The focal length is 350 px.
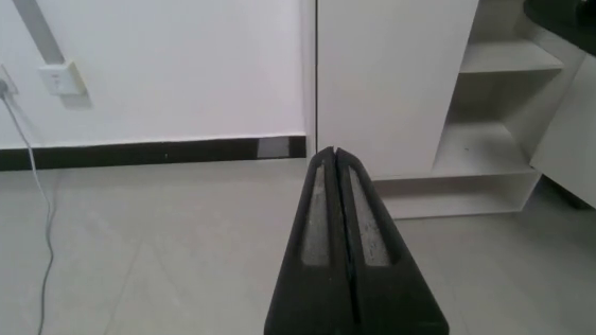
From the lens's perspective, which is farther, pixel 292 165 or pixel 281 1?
pixel 292 165

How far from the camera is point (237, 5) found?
796mm

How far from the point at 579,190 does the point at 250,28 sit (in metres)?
0.80

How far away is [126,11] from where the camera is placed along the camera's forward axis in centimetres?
79.1

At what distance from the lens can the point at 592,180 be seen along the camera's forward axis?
0.66 metres

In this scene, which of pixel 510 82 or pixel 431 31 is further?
pixel 510 82

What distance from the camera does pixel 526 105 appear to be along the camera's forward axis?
0.80 m

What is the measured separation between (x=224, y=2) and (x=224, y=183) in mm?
459

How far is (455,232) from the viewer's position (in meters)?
0.84

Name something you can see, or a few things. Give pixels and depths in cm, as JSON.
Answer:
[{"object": "cabinet", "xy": [399, 75], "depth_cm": 61.6}]

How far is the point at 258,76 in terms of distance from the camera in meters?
0.90

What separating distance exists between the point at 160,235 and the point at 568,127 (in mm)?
935

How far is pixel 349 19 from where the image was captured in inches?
21.63

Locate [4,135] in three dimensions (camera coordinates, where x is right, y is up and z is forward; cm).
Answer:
(-81.3, 8.9, 95.9)

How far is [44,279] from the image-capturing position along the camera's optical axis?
2.495ft

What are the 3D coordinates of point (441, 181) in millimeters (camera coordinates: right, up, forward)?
(383, -39, 911)

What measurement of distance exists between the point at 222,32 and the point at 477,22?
61.6 cm

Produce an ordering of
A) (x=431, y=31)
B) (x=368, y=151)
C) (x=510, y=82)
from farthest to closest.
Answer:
(x=510, y=82) > (x=368, y=151) > (x=431, y=31)
